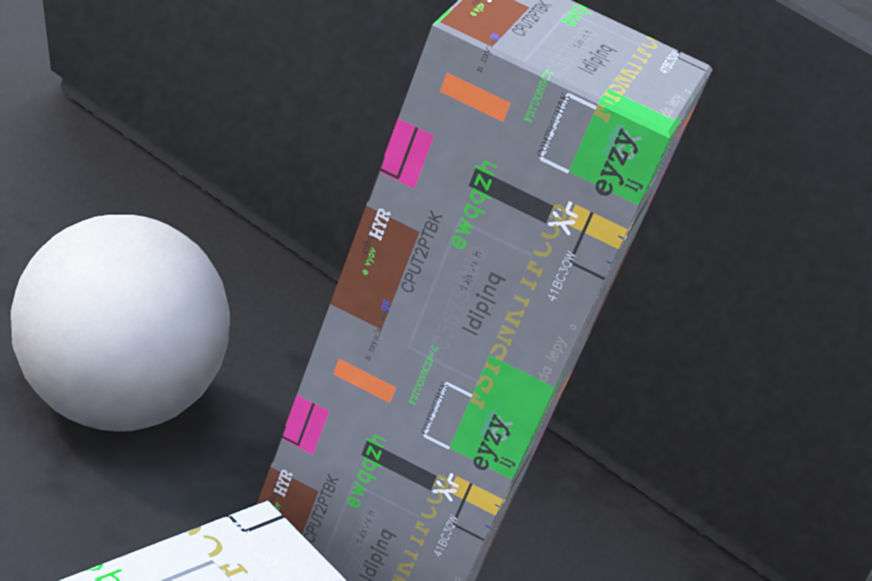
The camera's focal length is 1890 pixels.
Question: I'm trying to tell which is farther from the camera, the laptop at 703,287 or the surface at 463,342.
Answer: laptop at 703,287

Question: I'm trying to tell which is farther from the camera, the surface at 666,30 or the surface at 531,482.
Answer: surface at 531,482

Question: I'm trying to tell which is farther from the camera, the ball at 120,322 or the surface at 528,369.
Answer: ball at 120,322

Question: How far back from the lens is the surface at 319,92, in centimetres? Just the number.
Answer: 53.5

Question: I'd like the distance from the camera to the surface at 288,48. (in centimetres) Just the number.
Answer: 53.1

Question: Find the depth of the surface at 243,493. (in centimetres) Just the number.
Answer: 50.1

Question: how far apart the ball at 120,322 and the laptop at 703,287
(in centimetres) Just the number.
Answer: 14.7

